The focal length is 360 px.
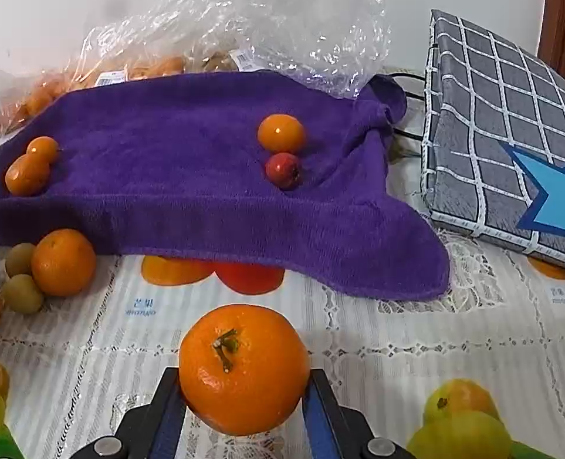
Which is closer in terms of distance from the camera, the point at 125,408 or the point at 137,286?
the point at 125,408

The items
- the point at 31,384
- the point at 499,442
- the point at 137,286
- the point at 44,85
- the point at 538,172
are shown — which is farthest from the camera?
the point at 44,85

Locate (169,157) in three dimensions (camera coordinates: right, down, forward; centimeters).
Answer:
(-8.8, -6.0, 27.5)

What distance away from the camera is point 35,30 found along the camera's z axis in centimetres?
41.3

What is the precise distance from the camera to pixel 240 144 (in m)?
0.283

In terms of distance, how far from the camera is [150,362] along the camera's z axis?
152 millimetres

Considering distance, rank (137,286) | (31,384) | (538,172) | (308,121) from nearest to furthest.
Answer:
(31,384)
(137,286)
(538,172)
(308,121)

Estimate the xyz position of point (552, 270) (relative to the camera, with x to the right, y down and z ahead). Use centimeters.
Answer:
(18.0, 1.8, 18.9)

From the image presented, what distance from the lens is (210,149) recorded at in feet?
0.914

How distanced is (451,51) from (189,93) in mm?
267

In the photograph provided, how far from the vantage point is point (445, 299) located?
0.175 m

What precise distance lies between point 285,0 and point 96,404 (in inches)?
15.08

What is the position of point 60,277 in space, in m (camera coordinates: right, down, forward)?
(-0.119, 0.022, 0.166)

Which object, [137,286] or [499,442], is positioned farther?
[137,286]

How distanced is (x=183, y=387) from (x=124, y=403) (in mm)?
64

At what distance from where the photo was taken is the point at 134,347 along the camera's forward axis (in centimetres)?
15.9

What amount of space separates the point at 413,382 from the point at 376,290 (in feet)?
0.161

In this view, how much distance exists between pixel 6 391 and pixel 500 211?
301 millimetres

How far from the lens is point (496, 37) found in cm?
33.6

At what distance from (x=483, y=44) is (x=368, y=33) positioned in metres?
0.163

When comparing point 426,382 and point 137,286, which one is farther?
point 137,286

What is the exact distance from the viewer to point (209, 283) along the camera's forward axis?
18.9cm

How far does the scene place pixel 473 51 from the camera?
318mm
